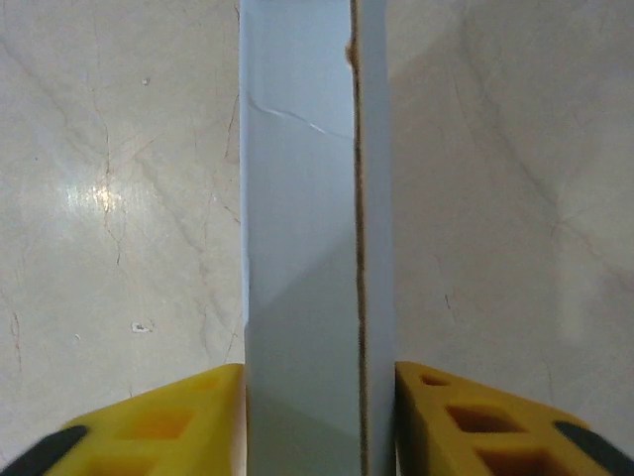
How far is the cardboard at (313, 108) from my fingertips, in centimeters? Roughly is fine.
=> The fingertips are 6 centimeters from the cardboard at (313, 108).
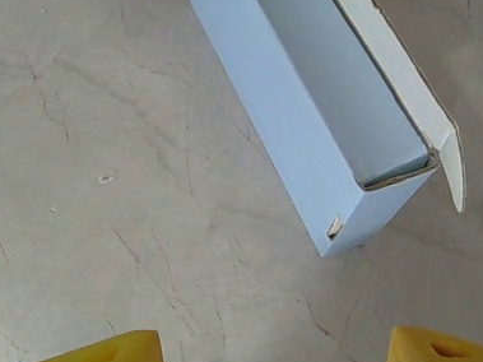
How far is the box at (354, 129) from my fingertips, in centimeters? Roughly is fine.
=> The fingertips are 11 centimeters from the box at (354, 129).
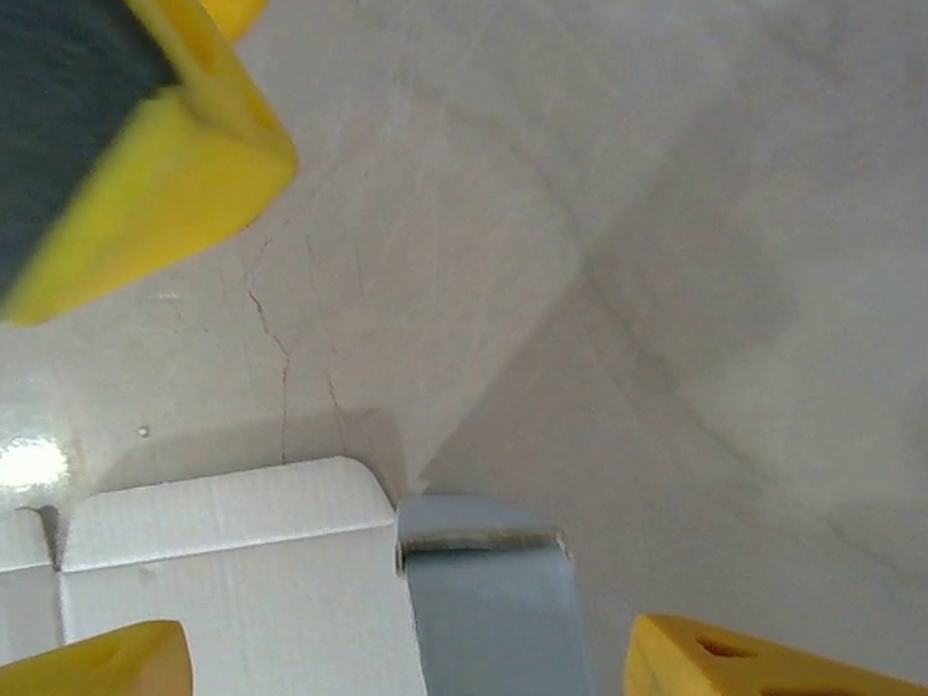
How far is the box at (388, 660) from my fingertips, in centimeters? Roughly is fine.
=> The fingertips are 17 centimeters from the box at (388, 660).
